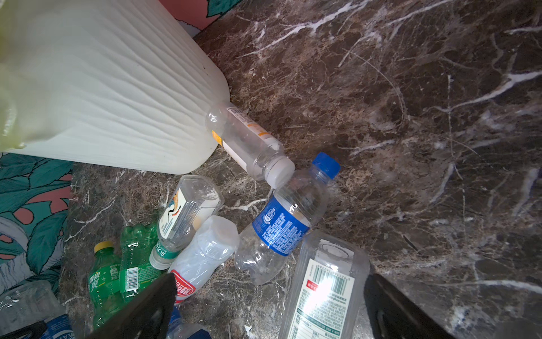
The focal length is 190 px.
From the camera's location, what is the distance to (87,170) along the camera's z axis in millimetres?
576

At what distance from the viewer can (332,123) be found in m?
0.250

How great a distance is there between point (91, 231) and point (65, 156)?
0.409m

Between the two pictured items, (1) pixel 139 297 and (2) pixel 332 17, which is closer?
(1) pixel 139 297

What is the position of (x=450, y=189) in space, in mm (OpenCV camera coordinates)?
(178, 12, 186)

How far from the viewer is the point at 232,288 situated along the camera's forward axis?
0.920 feet

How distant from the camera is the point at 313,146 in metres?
0.258

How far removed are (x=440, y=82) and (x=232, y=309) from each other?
0.369 m

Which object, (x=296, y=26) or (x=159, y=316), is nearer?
(x=159, y=316)

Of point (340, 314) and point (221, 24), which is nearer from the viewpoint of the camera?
point (340, 314)

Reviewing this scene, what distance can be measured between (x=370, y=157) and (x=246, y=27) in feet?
1.037

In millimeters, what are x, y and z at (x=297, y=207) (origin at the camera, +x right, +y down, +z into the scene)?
(30, 31, 198)

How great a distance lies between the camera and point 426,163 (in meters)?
0.197

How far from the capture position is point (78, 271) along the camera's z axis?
50.3 cm

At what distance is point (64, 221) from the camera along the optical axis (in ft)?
2.042

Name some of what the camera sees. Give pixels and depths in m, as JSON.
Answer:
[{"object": "large white-label bottle", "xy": [322, 290], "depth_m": 0.159}, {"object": "blue label", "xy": [286, 223], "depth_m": 0.201}, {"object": "yellow label", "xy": [246, 140], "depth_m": 0.242}]

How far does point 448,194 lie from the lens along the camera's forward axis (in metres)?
0.186

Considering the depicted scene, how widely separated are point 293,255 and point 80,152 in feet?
0.914
